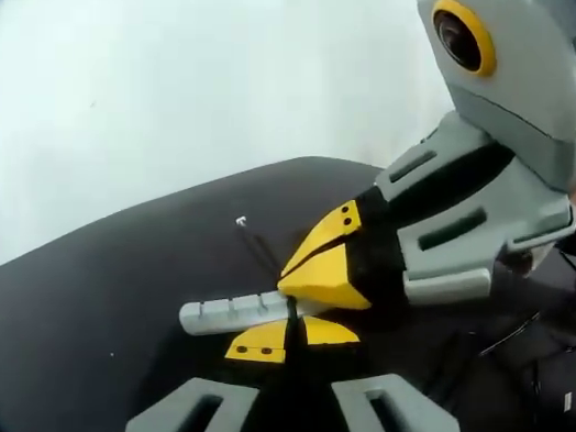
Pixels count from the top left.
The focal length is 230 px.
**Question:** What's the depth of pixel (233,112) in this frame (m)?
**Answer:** 0.341 m

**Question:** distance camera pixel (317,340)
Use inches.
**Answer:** 3.2 in

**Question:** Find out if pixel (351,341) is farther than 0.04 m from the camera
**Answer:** yes

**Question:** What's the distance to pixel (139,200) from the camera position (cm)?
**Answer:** 28.7 cm

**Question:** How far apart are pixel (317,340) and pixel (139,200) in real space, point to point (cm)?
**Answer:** 31.4 cm

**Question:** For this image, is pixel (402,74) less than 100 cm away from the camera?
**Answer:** yes

